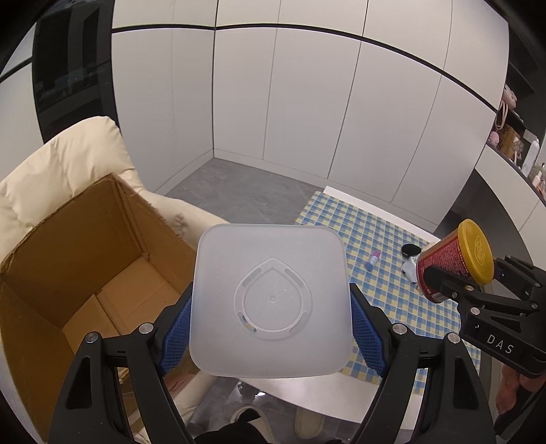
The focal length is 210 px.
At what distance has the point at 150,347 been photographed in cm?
6.1

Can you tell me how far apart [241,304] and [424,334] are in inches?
16.68

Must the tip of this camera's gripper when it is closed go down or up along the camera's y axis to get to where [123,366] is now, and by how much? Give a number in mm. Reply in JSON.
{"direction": "down", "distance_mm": 20}

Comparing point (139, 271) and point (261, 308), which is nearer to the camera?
point (261, 308)

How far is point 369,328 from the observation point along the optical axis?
0.07m

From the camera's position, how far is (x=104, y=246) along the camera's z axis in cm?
30.2

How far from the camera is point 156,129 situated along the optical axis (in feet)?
3.02

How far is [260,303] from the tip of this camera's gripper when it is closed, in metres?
0.04

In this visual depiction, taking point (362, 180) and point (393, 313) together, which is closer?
point (393, 313)

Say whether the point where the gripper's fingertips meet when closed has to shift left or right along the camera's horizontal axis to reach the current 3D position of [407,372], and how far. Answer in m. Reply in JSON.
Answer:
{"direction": "right", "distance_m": 0.045}

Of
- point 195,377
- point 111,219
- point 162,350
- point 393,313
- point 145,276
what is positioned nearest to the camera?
point 162,350

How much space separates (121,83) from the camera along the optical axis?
563 millimetres

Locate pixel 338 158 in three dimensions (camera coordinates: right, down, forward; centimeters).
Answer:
(41.8, -45.0, 121.3)

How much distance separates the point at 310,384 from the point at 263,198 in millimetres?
1108

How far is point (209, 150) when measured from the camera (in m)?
1.49

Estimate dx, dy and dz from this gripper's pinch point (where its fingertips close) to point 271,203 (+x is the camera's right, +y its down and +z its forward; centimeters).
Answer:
(-0.1, -19.8, 110.7)

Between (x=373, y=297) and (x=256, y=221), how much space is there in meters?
0.83

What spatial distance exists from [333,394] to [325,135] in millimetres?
1247

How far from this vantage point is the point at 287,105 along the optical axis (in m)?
1.10

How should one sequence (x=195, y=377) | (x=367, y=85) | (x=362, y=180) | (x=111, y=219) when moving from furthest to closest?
1. (x=362, y=180)
2. (x=367, y=85)
3. (x=111, y=219)
4. (x=195, y=377)

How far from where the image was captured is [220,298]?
0.09 m

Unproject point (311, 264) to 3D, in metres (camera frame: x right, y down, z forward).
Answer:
(0.020, 0.017, 0.104)

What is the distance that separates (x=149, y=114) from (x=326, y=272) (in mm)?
1150

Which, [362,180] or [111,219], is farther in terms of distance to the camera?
[362,180]

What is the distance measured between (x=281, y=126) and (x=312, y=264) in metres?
1.29

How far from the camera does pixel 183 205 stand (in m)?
0.37

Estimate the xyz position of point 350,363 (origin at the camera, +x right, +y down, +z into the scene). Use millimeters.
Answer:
(129, 215, 272)
